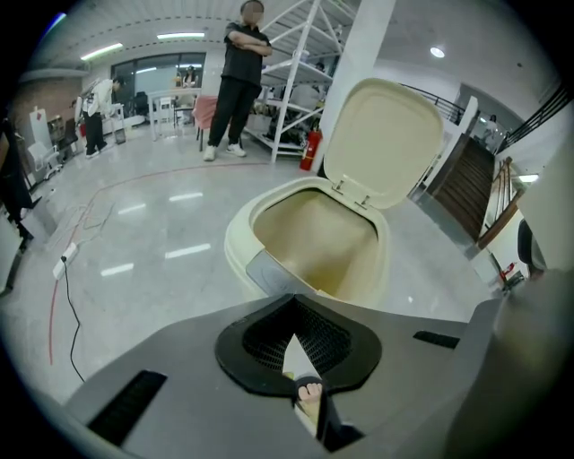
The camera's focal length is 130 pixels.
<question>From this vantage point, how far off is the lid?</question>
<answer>Around 192 mm.</answer>
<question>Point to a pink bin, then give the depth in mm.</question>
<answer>Pink bin not found.</answer>
